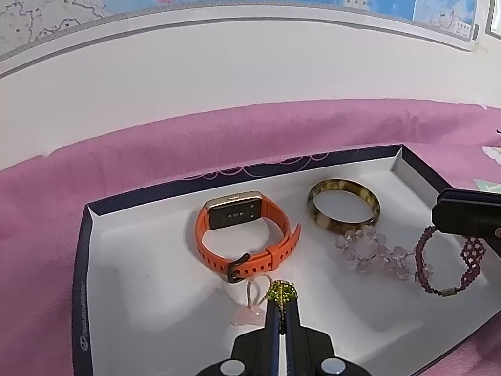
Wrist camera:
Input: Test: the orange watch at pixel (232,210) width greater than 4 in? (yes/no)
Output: No.
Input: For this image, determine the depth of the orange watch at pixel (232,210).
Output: ~8.5 in.
